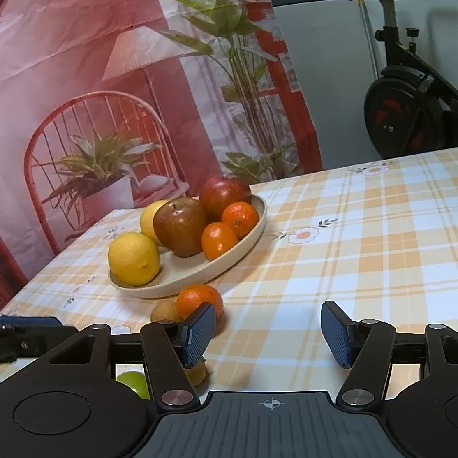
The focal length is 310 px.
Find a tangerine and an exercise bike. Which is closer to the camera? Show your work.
Tangerine: at (219, 238), depth ≈ 28.6 cm
Exercise bike: at (416, 112), depth ≈ 104.8 cm
Depths: 28.6 < 104.8
Closer to the camera: tangerine
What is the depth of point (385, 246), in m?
0.241
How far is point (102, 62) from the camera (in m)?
0.615
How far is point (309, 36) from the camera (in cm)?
123.9
